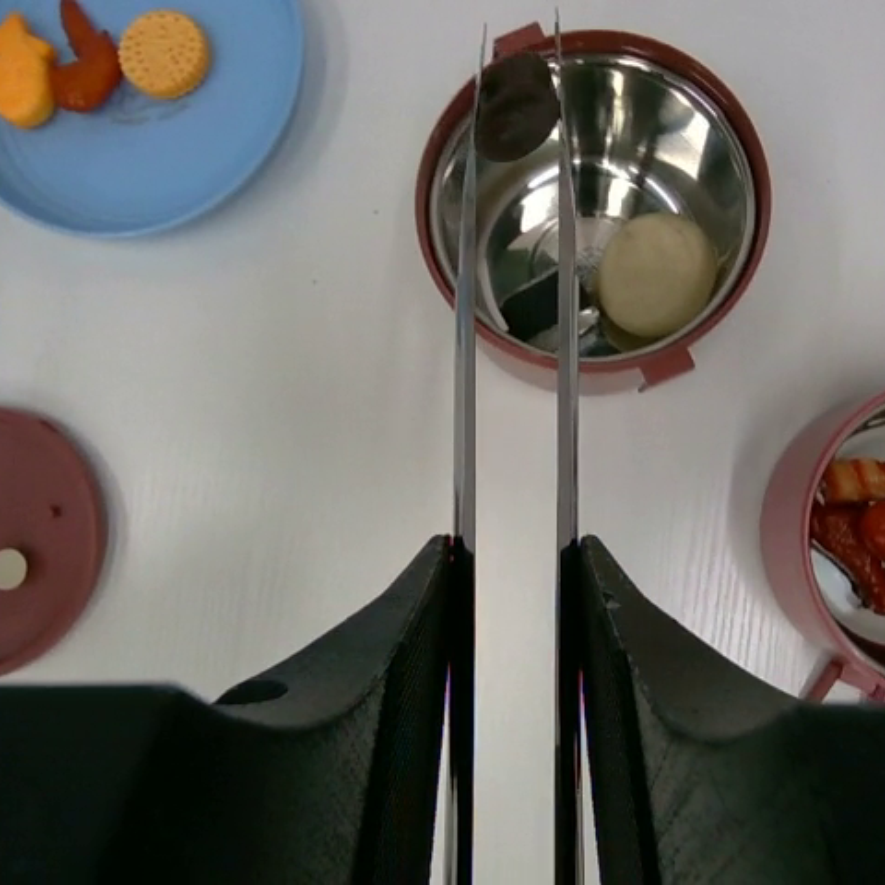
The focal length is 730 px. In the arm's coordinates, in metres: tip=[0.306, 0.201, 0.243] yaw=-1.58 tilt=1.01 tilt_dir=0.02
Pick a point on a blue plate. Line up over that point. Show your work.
Blue plate: pixel (133, 166)
Spot straight below the gripper: (541, 546)
Error right in the image ≈ -0.227 m
Error up in the image ≈ 0.206 m
Image right, in the arm's axes = (cos(yaw), sin(yaw)) = (cos(-1.58), sin(-1.58)) = (-0.009, -1.000)
Image up, in the arm's axes = (-sin(yaw), cos(yaw)) = (1.000, -0.009)
Move = error right × image right + error up × image up = -0.227 × (-0.009, -1.000) + 0.206 × (1.000, -0.009) = (0.208, 0.225) m
Target = tip + move = (0.306, 0.201) + (0.208, 0.225) = (0.514, 0.426) m
Length of the move = √(0.208² + 0.225²) = 0.306 m
Lined up already (within 0.02 m)? 0.306 ≥ 0.02, so no
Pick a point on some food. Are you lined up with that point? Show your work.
Food: pixel (657, 266)
Spot straight below the gripper: (541, 546)
Error right in the image ≈ 0.055 m
Error up in the image ≈ 0.130 m
Image right, in the arm's axes = (cos(yaw), sin(yaw)) = (cos(-1.58), sin(-1.58)) = (-0.009, -1.000)
Image up, in the arm's axes = (-sin(yaw), cos(yaw)) = (1.000, -0.009)
Move = error right × image right + error up × image up = 0.055 × (-0.009, -1.000) + 0.130 × (1.000, -0.009) = (0.130, -0.056) m
Target = tip + move = (0.306, 0.201) + (0.130, -0.056) = (0.436, 0.145) m
Length of the move = √(0.130² + (-0.056)²) = 0.142 m
Lined up (within 0.02 m)? 0.142 ≥ 0.02, so no
